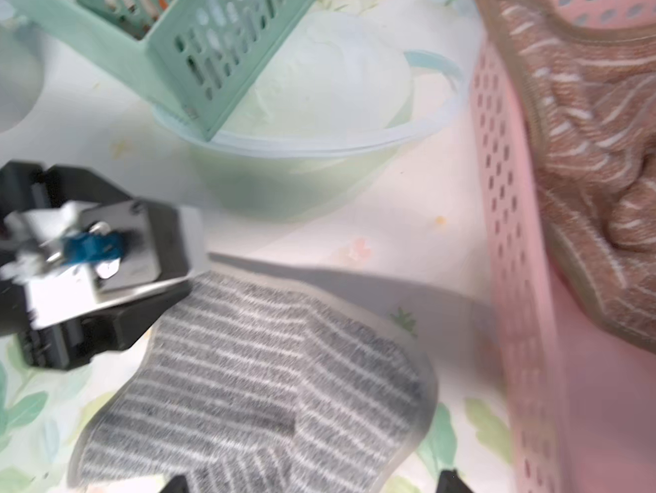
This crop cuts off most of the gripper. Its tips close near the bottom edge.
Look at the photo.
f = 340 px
Query: what correction lines the end effector up with the brown striped cloth at (650,191)? horizontal and vertical
I need it in centimeters. Number only. Use signs: + is right and up.
Result: 19.4, 5.2
Query: Determine the axial distance between the fingertips and the brown striped cloth at (650,191). I need it in centimeters. Number only.
Result: 13.2
